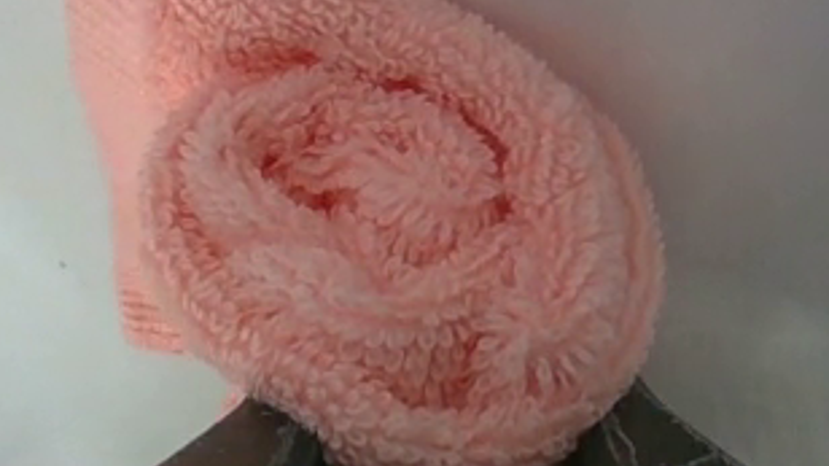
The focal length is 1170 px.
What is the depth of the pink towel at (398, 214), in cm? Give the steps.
Physical size ~ 4.9 cm
Opposite edges: (199, 354), (573, 92)
Apparent size = sqrt((573 - 199)**2 + (354 - 92)**2) = 457 px
Depth = focal length * physical size / apparent size = 1170 * 4.9 / 457 = 12.5 cm
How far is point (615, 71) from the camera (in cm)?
13.1
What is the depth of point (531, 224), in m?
0.123
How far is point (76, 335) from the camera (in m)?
0.273
